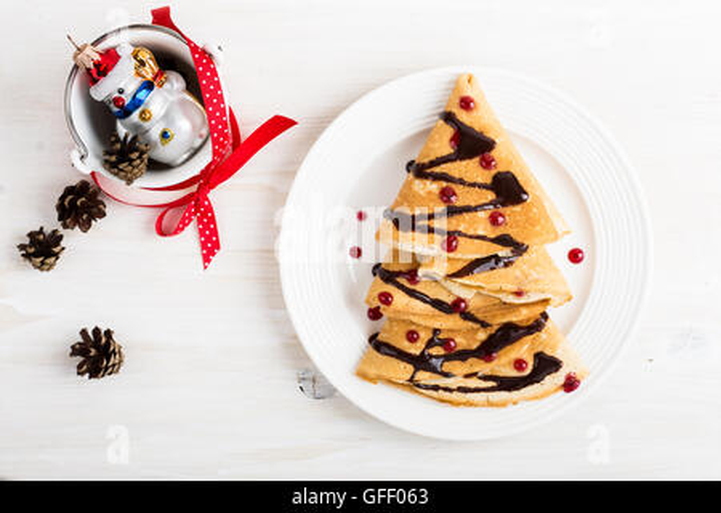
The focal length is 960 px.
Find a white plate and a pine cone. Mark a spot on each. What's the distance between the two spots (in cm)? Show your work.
White plate: pixel (378, 178), depth ~ 69.6 cm
Pine cone: pixel (125, 157), depth ~ 63.5 cm
Difference across the image ~ 16.9 cm
Depth difference = 69.6 - 63.5 = 6.1 cm
Total distance = sqrt(difference across the image**2 + depth difference**2) = sqrt(16.9**2 + 6.1**2) = 18.0 cm
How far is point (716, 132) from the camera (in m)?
0.70
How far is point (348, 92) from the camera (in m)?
0.70
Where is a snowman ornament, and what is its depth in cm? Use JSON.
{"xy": [146, 100], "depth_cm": 63.7}
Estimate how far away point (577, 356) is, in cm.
67.8
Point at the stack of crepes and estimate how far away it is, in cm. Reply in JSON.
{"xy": [470, 270], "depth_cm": 66.4}
